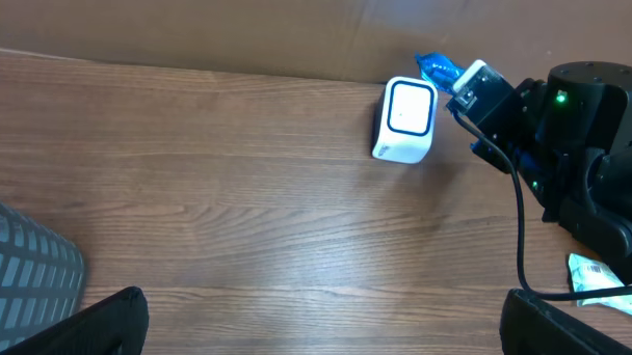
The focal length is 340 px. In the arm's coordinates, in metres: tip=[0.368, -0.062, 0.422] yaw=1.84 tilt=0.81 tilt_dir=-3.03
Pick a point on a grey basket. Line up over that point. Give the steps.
Grey basket: pixel (35, 269)
Spot straight below the gripper: (270, 307)
Offset right in the image ≈ -0.239 m
Offset up in the image ≈ 0.033 m
Image right, in the arm's axes = (cos(yaw), sin(yaw)) = (cos(1.84), sin(1.84)) = (-0.266, 0.964)
Image up, in the arm's axes = (-sin(yaw), cos(yaw)) = (-0.964, -0.266)
Move = offset right × image right + offset up × image up = -0.239 × (-0.266, 0.964) + 0.033 × (-0.964, -0.266) = (0.032, -0.239) m
New position = tip + move = (0.368, -0.062) + (0.032, -0.239) = (0.400, -0.301) m
Length of the move = √(0.032² + (-0.239)²) = 0.241 m
Lined up to begin with (within 0.02 m)? 0.241 ≥ 0.02, so no
